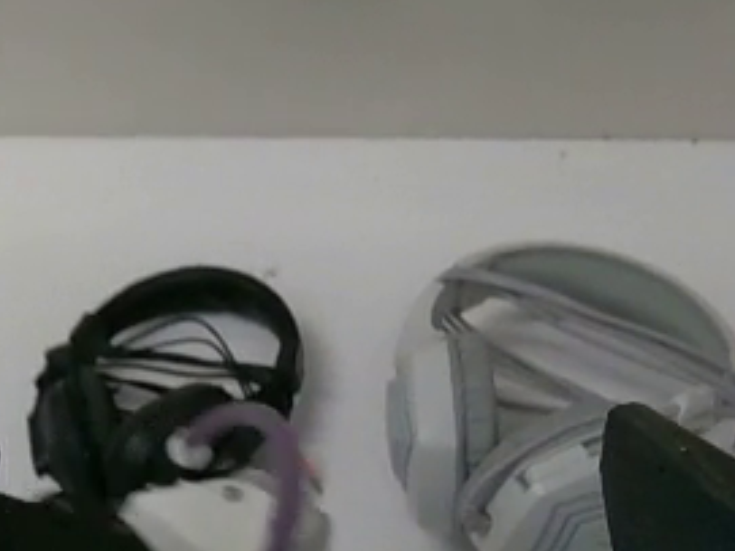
Input: Work out how much farther the surface at (x=429, y=120) lies from the camera than the surface at (x=549, y=375) does.
Output: by 0.219 metres
Input: Which has the larger distance to the camera, the surface at (x=191, y=527) or the surface at (x=541, y=229)?
Output: I think the surface at (x=541, y=229).
Input: What's the distance from my viewpoint to the surface at (x=55, y=226)?
Output: Its depth is about 0.819 metres.
Input: what is distance between the surface at (x=549, y=375) and the surface at (x=541, y=229)
Output: It comes to 0.175 metres.
Input: Camera-to-surface at (x=115, y=99) range?
Output: I'd estimate 0.849 metres.
Input: From this vantage point, how far off is the surface at (x=701, y=394)?
Output: Somewhere near 0.537 metres.
Input: Distance from the surface at (x=429, y=120) to the surface at (x=55, y=226)?
Output: Approximately 0.299 metres.
